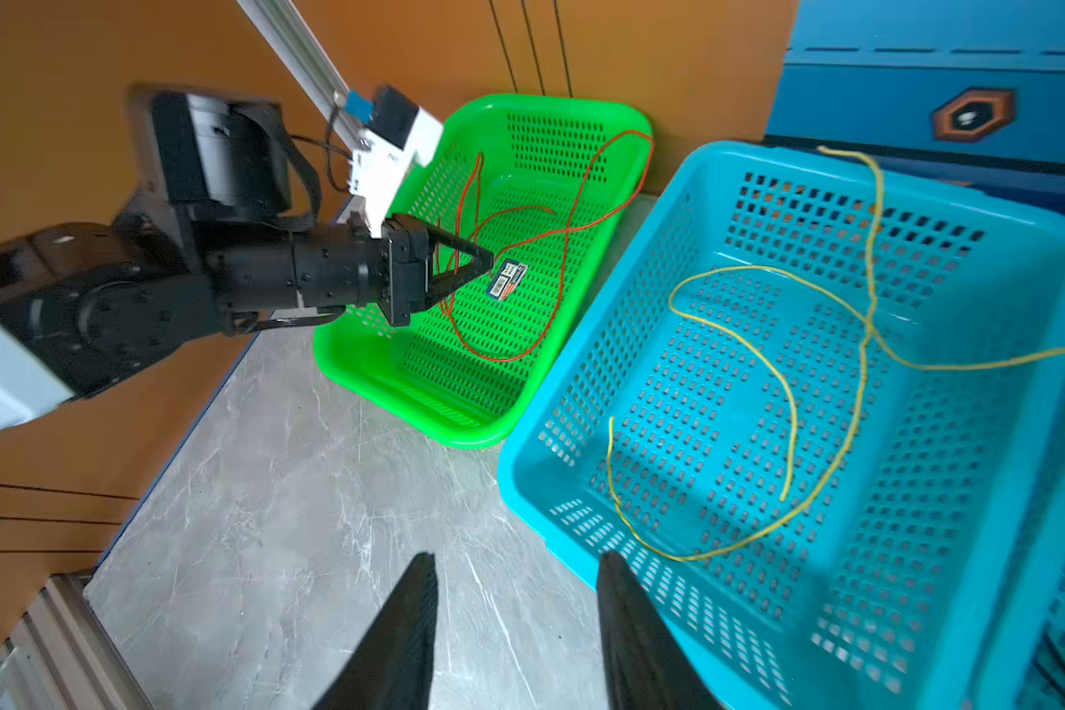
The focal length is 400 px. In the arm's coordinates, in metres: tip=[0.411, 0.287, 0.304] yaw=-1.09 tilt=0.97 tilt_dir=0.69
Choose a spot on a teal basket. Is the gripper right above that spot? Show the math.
Teal basket: pixel (842, 615)
Where the gripper would land: (621, 570)
Gap right in the picture ≈ 0.145 m
Gap up in the picture ≈ -0.024 m
Picture right, in the arm's axes = (cos(yaw), sin(yaw)) = (cos(-1.09), sin(-1.09)) = (0.462, -0.887)
Picture up, in the arm's axes = (-sin(yaw), cos(yaw)) = (0.887, 0.462)
Move = gap right × picture right + gap up × picture up = 0.145 × (0.462, -0.887) + (-0.024) × (0.887, 0.462) = (0.046, -0.140) m
Goal = tip + move = (0.411, 0.287) + (0.046, -0.140) = (0.457, 0.147) m
Length of the move = √(0.046² + (-0.140)²) = 0.147 m
Lined up (within 0.02 m)? 0.147 ≥ 0.02, so no
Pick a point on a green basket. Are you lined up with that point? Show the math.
Green basket: pixel (463, 397)
Where the gripper would land: (621, 570)
Gap right in the picture ≈ -0.160 m
Gap up in the picture ≈ 0.160 m
Picture right, in the arm's axes = (cos(yaw), sin(yaw)) = (cos(-1.09), sin(-1.09)) = (0.462, -0.887)
Picture up, in the arm's axes = (-sin(yaw), cos(yaw)) = (0.887, 0.462)
Move = gap right × picture right + gap up × picture up = -0.160 × (0.462, -0.887) + 0.160 × (0.887, 0.462) = (0.068, 0.216) m
Goal = tip + move = (0.411, 0.287) + (0.068, 0.216) = (0.479, 0.503) m
Length of the move = √(0.068² + 0.216²) = 0.226 m
Lined up (within 0.02 m)? 0.226 ≥ 0.02, so no
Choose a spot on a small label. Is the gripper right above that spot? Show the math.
Small label: pixel (510, 272)
Where the gripper would land: (621, 570)
Gap right in the picture ≈ -0.105 m
Gap up in the picture ≈ 0.310 m
Picture right, in the arm's axes = (cos(yaw), sin(yaw)) = (cos(-1.09), sin(-1.09)) = (0.462, -0.887)
Picture up, in the arm's axes = (-sin(yaw), cos(yaw)) = (0.887, 0.462)
Move = gap right × picture right + gap up × picture up = -0.105 × (0.462, -0.887) + 0.310 × (0.887, 0.462) = (0.226, 0.236) m
Goal = tip + move = (0.411, 0.287) + (0.226, 0.236) = (0.637, 0.523) m
Length of the move = √(0.226² + 0.236²) = 0.327 m
Lined up (within 0.02 m)? 0.327 ≥ 0.02, so no
